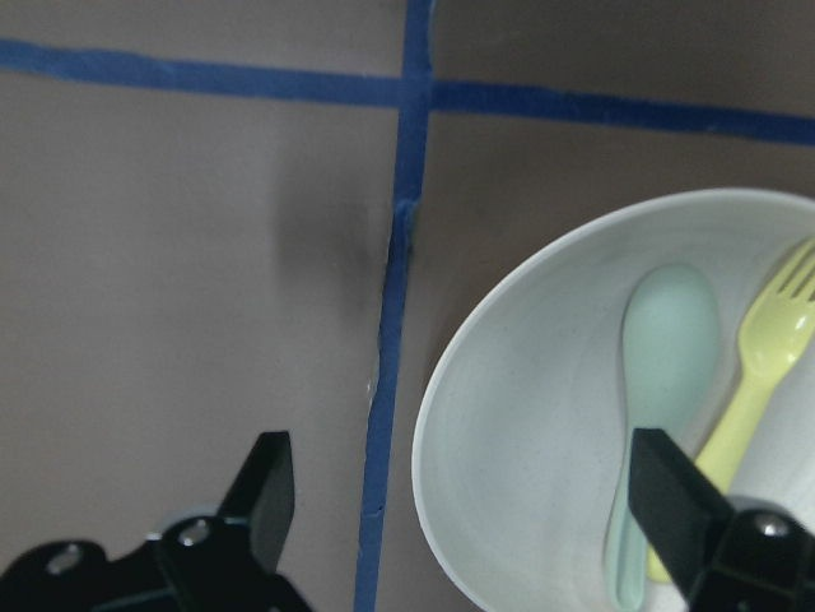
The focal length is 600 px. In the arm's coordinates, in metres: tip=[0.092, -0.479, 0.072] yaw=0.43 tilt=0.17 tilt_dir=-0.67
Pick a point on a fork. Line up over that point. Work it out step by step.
Fork: at (777, 328)
Where the gripper would land: (444, 371)
Gap right in the picture ≈ 0.126 m
Gap up in the picture ≈ 0.005 m
Picture right, in the arm's axes = (cos(yaw), sin(yaw)) = (cos(0.43), sin(0.43)) = (0.909, 0.417)
Picture up, in the arm's axes = (-sin(yaw), cos(yaw)) = (-0.417, 0.909)
Move = gap right × picture right + gap up × picture up = 0.126 × (0.909, 0.417) + 0.005 × (-0.417, 0.909) = (0.112, 0.057) m
Target = tip + move = (0.092, -0.479) + (0.112, 0.057) = (0.204, -0.422) m
Distance to move = √(0.112² + 0.057²) = 0.126 m
Lined up already (within 0.02 m)? 0.126 ≥ 0.02, so no
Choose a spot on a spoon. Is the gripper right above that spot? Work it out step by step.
Spoon: at (671, 343)
Where the gripper would land: (444, 371)
Gap right in the picture ≈ 0.085 m
Gap up in the picture ≈ 0.002 m
Picture right, in the arm's axes = (cos(yaw), sin(yaw)) = (cos(0.43), sin(0.43)) = (0.909, 0.417)
Picture up, in the arm's axes = (-sin(yaw), cos(yaw)) = (-0.417, 0.909)
Move = gap right × picture right + gap up × picture up = 0.085 × (0.909, 0.417) + 0.002 × (-0.417, 0.909) = (0.076, 0.037) m
Target = tip + move = (0.092, -0.479) + (0.076, 0.037) = (0.168, -0.442) m
Distance to move = √(0.076² + 0.037²) = 0.085 m
Lined up (within 0.02 m)? 0.085 ≥ 0.02, so no
